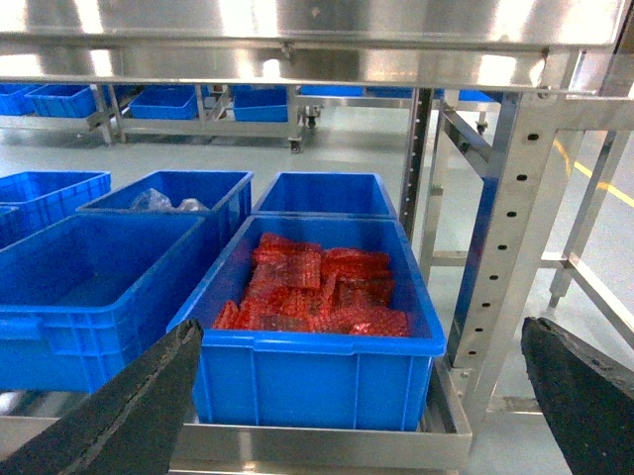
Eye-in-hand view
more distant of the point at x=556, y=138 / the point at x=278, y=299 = the point at x=278, y=299
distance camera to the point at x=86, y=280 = 936 millimetres
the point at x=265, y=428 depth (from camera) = 544 millimetres
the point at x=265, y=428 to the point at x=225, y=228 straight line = 613 millimetres
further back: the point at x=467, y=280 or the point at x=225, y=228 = the point at x=225, y=228
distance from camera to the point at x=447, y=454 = 560 millimetres
